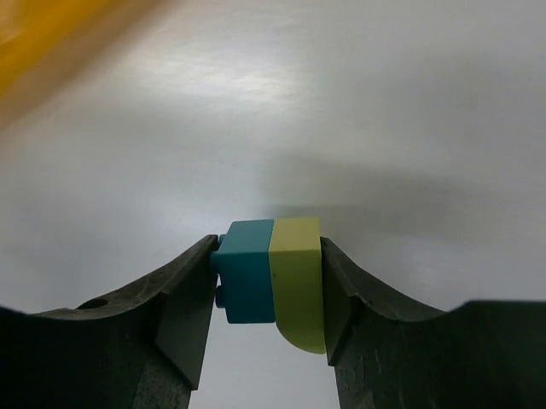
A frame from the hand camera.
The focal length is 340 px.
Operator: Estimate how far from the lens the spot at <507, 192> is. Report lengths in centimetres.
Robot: 16.4 centimetres.
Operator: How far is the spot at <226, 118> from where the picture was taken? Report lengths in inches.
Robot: 7.0 inches.
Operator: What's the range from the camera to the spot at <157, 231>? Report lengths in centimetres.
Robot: 20.5 centimetres.
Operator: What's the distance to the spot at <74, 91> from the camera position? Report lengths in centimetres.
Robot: 18.9 centimetres.
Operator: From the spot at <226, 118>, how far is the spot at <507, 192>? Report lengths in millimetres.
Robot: 147 millimetres.
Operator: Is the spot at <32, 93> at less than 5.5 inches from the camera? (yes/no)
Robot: No.
